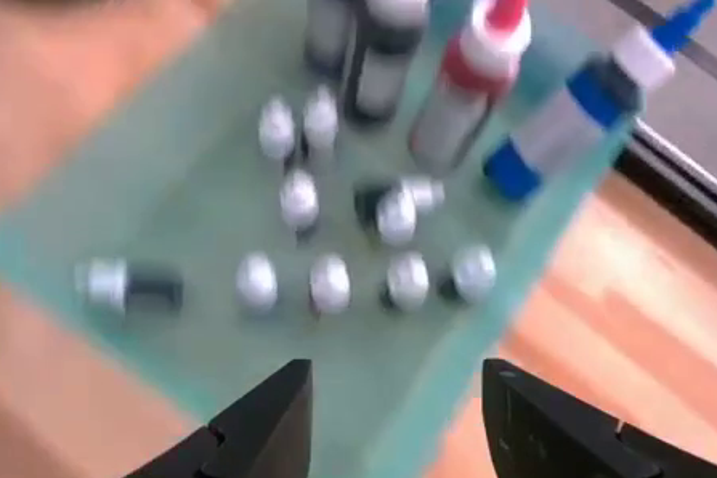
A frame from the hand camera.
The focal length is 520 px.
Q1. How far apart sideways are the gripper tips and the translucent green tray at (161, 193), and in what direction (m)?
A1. My estimate is 0.114 m to the left.

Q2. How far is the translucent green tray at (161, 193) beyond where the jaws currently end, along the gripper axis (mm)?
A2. Approximately 181 mm.

